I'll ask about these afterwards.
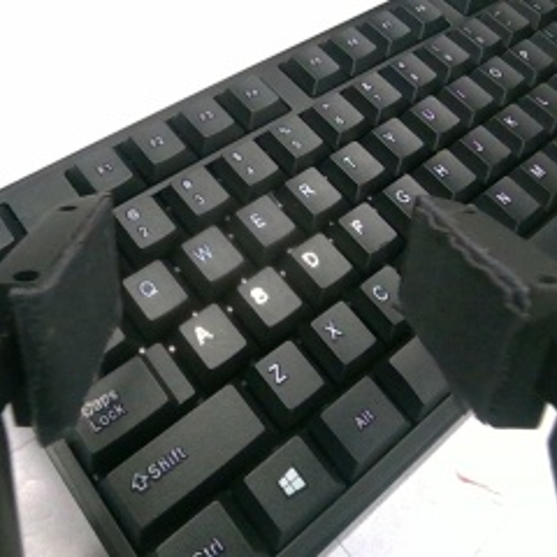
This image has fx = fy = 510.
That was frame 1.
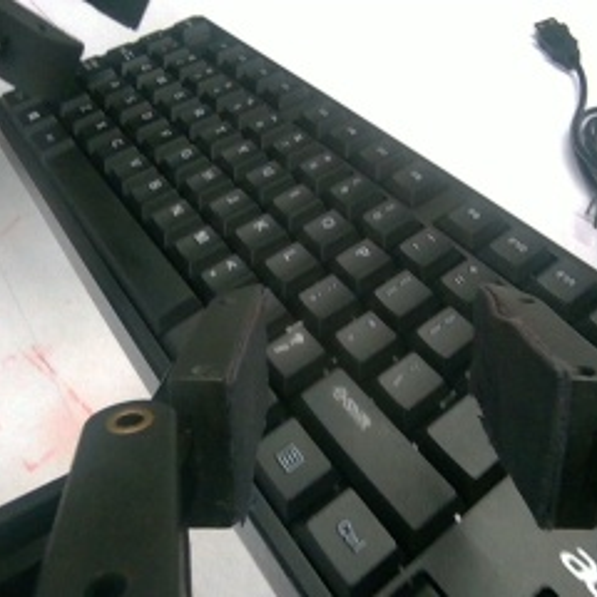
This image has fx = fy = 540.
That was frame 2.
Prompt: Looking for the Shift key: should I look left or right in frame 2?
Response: right

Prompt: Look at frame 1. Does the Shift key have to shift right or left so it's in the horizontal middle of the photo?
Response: right

